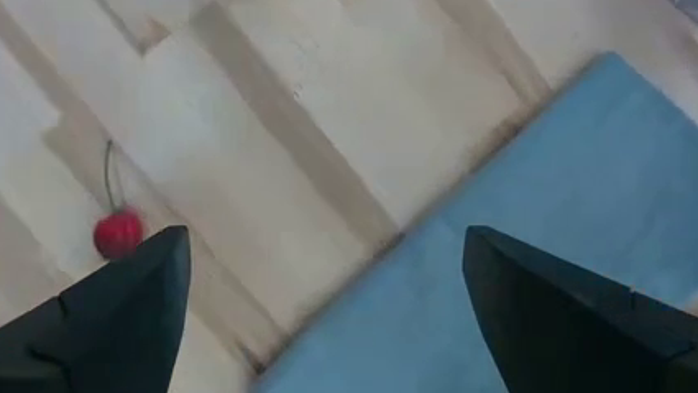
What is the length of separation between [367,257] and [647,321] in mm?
187

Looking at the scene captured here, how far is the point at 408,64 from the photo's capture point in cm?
25.3

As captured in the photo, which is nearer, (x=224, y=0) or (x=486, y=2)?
(x=224, y=0)

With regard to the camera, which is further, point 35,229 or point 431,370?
point 431,370

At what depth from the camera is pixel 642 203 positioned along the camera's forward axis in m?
0.265

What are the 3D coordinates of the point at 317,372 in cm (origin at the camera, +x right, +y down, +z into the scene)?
(-1.5, 7.8, 24.5)

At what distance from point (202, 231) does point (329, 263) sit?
6.1 centimetres

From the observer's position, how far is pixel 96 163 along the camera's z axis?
0.228 meters

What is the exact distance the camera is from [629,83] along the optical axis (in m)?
0.262

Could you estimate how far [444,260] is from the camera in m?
0.254

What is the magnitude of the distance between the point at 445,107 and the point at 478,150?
0.026 meters

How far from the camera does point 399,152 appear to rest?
0.256m

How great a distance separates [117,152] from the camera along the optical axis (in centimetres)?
23.0

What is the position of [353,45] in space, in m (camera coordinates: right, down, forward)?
(0.002, -0.070, 0.247)

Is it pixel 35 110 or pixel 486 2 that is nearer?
pixel 35 110

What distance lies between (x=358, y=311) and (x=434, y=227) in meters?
0.051

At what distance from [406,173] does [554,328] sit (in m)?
0.176

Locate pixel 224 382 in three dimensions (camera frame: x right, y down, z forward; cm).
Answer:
(-5.8, 8.6, 24.9)

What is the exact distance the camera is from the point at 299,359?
24.3cm

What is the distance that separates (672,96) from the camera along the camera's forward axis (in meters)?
0.281

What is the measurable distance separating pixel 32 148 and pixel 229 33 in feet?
0.335
